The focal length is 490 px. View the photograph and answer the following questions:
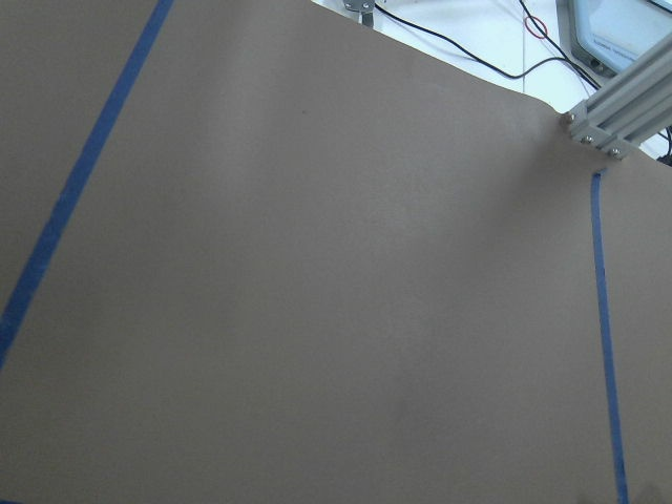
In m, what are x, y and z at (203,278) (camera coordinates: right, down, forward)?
(-0.080, 0.014, 0.295)

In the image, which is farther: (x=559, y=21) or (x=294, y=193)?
(x=559, y=21)

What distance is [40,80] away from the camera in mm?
305

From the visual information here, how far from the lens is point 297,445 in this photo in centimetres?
27.7

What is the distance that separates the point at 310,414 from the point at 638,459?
25.4 cm

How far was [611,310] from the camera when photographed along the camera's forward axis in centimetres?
40.5

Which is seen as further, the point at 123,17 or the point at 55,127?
the point at 123,17

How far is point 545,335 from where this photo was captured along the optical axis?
37.0 cm

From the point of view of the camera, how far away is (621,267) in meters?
0.429

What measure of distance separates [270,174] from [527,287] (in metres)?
0.216

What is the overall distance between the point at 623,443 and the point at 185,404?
312 mm

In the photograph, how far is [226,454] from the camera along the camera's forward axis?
0.263 meters

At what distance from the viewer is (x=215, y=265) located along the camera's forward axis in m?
0.300

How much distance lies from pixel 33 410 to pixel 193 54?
0.831ft

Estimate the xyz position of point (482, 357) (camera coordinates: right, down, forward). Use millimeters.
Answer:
(102, 72, 343)

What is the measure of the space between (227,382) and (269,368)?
2.6cm

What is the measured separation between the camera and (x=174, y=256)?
29.3cm

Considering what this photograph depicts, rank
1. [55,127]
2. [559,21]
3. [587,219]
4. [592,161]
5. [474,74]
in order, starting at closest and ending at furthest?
[55,127]
[587,219]
[592,161]
[474,74]
[559,21]

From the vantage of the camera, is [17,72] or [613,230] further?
[613,230]

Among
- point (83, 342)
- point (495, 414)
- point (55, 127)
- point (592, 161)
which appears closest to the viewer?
point (83, 342)

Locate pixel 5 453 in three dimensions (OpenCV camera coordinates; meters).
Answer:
(-0.157, 0.094, 0.230)

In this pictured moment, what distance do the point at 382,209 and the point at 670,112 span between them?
27.5cm

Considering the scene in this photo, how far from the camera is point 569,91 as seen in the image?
685 mm
